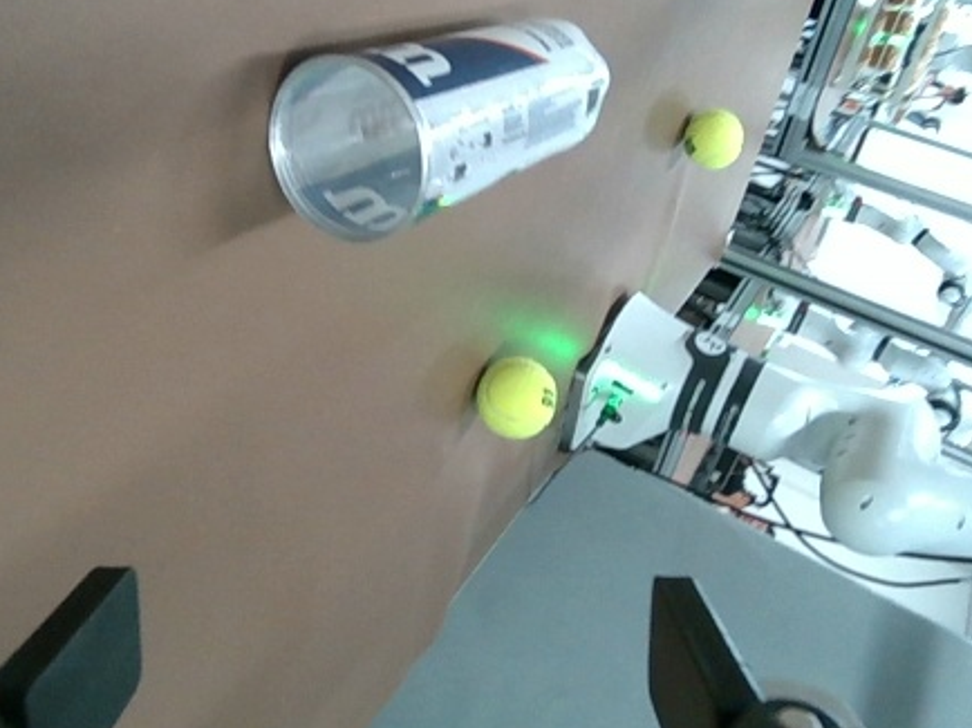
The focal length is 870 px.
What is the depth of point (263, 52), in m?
0.336
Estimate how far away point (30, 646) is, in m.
0.122
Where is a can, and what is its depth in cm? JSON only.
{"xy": [386, 135], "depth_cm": 34.2}
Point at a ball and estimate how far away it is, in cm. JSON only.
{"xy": [516, 397], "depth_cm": 69.8}
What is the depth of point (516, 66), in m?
0.403
